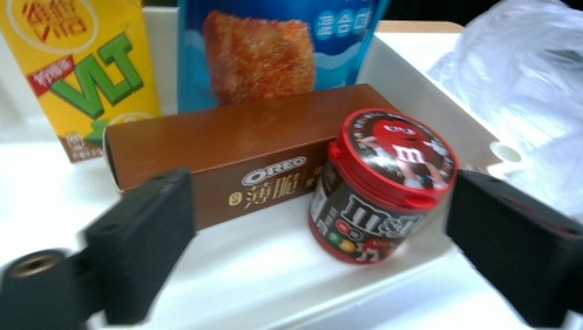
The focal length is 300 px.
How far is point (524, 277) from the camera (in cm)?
6.7
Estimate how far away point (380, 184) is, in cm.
14.2
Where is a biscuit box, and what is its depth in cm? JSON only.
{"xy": [227, 156], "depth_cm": 15.9}
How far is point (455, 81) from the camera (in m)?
0.23
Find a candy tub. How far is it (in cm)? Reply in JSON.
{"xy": [381, 186], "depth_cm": 14.2}
